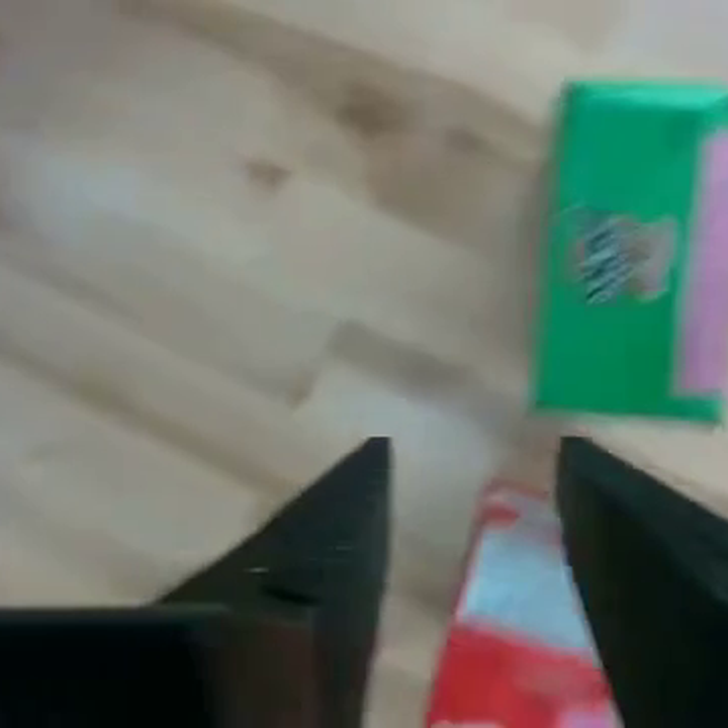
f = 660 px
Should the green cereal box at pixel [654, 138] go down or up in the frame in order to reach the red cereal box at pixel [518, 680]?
down
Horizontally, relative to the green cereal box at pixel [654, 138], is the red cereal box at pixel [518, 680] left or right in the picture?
left
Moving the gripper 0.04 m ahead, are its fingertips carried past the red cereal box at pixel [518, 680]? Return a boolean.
true
